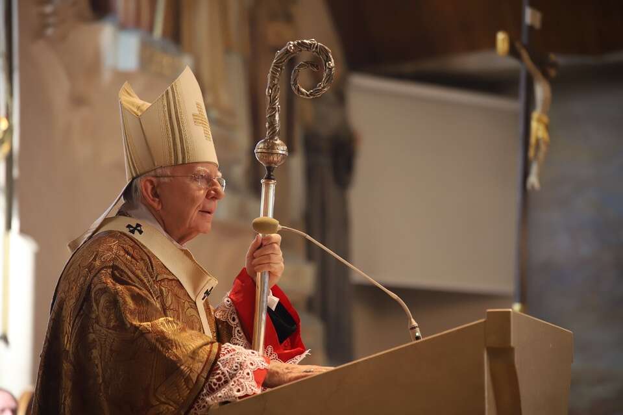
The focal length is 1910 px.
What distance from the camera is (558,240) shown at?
24047 mm

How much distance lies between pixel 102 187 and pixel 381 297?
35.9ft

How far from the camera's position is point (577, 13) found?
21234 mm

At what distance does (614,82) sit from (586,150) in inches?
36.3

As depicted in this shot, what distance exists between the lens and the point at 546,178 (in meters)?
24.4

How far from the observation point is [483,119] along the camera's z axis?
24.4 meters

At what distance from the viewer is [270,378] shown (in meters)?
4.99

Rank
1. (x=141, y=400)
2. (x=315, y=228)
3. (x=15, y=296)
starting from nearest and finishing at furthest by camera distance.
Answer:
(x=141, y=400)
(x=15, y=296)
(x=315, y=228)

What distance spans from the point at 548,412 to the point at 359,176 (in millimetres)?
18860

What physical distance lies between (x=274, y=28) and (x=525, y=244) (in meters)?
6.91

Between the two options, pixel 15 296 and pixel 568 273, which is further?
pixel 568 273

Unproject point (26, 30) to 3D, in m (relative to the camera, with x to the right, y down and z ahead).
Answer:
(-2.00, -1.24, 13.41)

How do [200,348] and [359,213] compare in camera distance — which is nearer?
[200,348]

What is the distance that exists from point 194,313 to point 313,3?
17030mm

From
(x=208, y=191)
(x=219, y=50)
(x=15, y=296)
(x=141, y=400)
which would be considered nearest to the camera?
(x=141, y=400)

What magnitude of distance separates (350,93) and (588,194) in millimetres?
3225

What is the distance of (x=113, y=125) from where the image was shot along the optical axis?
14344 millimetres

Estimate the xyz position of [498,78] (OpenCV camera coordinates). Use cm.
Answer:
(242, -168, 2484)

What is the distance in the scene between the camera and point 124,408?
199 inches

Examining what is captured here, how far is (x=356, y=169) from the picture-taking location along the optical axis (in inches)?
925

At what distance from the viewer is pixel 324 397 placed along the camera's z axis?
436 centimetres

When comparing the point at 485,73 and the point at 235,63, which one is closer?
the point at 235,63

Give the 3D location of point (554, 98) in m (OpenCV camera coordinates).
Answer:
(3.08, -1.38, 24.28)
